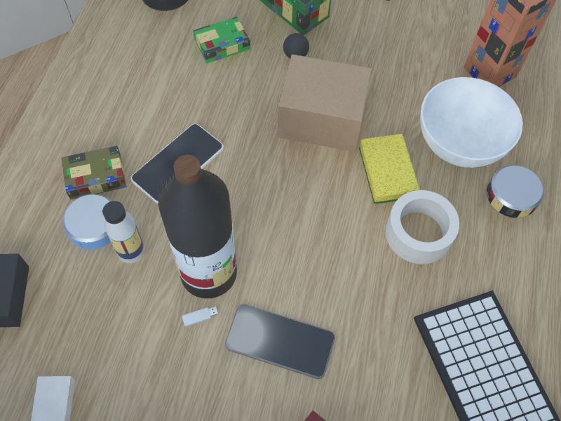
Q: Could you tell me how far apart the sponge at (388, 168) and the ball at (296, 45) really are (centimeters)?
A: 28.8
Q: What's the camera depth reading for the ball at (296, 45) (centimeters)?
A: 117.8
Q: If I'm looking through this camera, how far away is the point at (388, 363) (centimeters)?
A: 95.7
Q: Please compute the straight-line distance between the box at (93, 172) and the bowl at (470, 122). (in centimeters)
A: 64.7
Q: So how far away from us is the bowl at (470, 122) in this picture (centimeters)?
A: 115.1
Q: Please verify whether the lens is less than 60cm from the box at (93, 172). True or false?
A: False
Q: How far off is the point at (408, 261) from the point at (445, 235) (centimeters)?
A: 7.2
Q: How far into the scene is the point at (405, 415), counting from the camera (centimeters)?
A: 92.3
